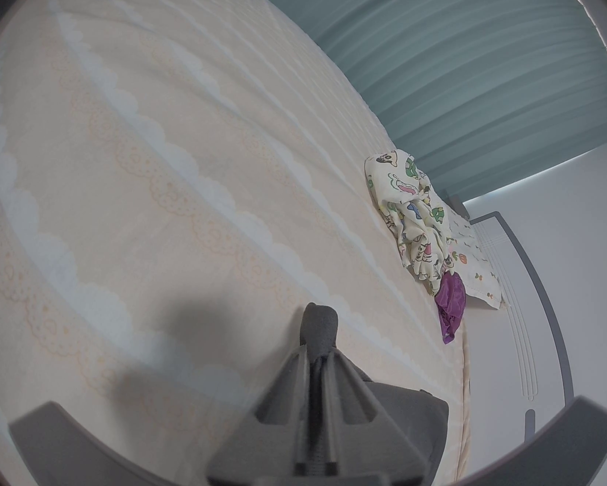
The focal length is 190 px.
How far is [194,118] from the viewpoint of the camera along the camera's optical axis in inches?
4.04

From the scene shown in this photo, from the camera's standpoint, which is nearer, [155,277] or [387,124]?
[155,277]

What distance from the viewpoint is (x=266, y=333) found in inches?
3.67

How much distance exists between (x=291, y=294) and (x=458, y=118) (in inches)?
63.61

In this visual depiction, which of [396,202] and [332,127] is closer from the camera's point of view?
[396,202]

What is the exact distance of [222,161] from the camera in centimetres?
10.9

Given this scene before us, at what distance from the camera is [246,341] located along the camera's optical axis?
0.277ft

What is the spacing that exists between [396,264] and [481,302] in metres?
0.86

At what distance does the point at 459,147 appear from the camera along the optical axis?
3.449 ft

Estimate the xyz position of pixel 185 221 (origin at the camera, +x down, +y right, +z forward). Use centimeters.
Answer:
(-1.0, -5.7, 8.3)

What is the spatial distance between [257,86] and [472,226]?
4.643ft

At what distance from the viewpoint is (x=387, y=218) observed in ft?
0.94

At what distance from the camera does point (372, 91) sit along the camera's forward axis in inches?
42.04

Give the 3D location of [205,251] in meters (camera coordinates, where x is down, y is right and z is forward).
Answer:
(0.004, -0.047, 0.086)

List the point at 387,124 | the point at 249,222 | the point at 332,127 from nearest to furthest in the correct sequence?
the point at 249,222, the point at 332,127, the point at 387,124

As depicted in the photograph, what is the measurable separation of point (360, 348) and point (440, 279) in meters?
0.32

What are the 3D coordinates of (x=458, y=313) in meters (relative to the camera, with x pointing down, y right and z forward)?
(0.174, 0.386, 0.368)

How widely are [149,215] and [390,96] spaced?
5.057 feet

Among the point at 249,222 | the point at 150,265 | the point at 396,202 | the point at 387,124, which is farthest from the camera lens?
the point at 387,124

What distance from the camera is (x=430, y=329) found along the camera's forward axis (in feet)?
0.99

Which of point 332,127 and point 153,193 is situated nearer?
point 153,193

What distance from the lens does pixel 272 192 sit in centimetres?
13.1

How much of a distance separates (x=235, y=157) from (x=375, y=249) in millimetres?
179
